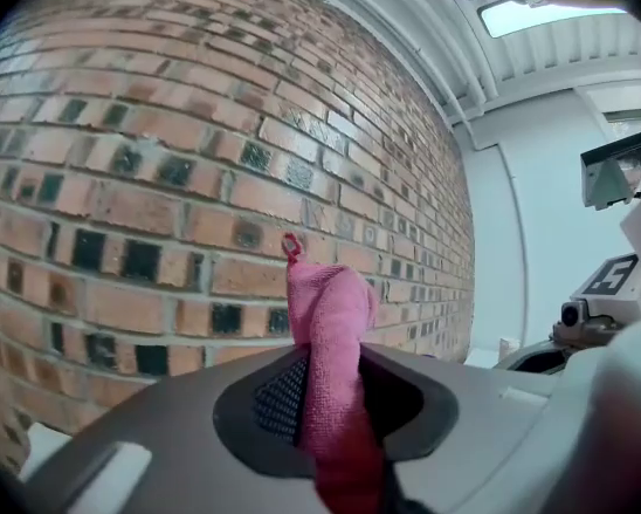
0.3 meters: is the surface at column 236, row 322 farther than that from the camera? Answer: no
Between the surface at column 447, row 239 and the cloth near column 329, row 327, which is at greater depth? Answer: surface at column 447, row 239
